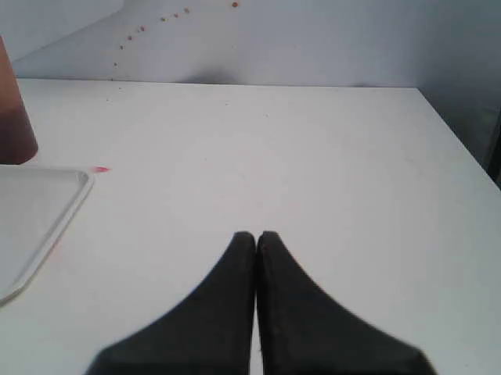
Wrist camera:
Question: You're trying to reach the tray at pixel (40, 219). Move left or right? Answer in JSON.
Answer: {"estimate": "left"}

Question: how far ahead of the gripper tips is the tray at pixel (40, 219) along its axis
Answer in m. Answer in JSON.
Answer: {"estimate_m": 0.255}

